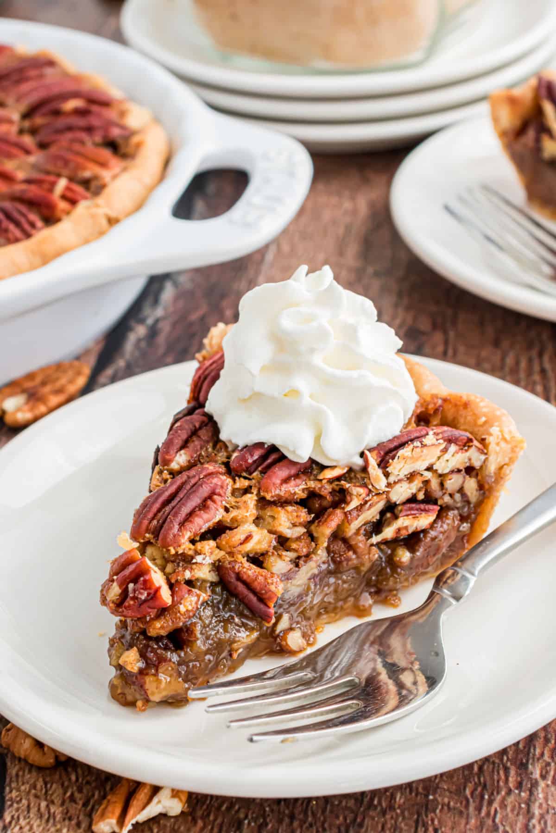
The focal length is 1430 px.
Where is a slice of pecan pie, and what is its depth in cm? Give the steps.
Location: (291, 535)
Edge pixels: (114, 615), (514, 428)
Span in pixels = sqrt((514 - 114)^2 + (615 - 428)^2) = 442 px
Actual span ≈ 10.6 cm
Distance from the camera = focal length * actual span / span in pixels = 1430 * 10.6 / 442 = 34.3 cm
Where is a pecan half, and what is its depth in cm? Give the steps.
Location: (426, 451)
Edge pixels: (365, 458), (482, 446)
Span in pixels = sqrt((482 - 365)^2 + (458 - 446)^2) = 118 px
Actual span ≈ 2.9 cm
Distance from the camera = focal length * actual span / span in pixels = 1430 * 2.9 / 118 = 35.1 cm
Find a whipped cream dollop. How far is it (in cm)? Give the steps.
Location: (311, 372)
Edge pixels: (226, 336), (407, 416)
Span in pixels = sqrt((407 - 226)^2 + (416 - 336)^2) = 198 px
Actual span ≈ 4.8 cm
Distance from the camera = focal length * actual span / span in pixels = 1430 * 4.8 / 198 = 34.7 cm
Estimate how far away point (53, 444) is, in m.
0.389
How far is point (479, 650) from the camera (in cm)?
33.3
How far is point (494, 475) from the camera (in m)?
0.363
